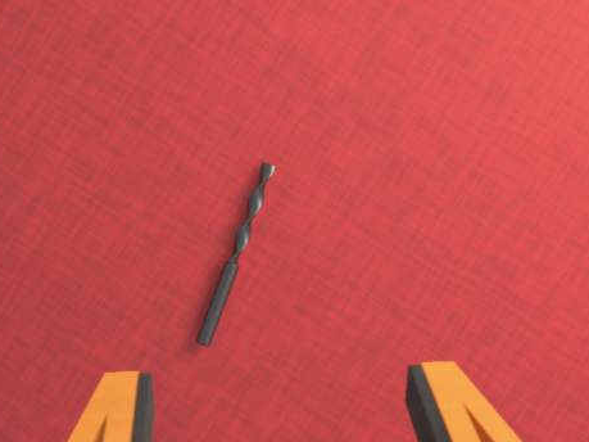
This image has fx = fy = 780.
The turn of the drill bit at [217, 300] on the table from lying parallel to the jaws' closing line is 68 degrees.
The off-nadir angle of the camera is 7 degrees.
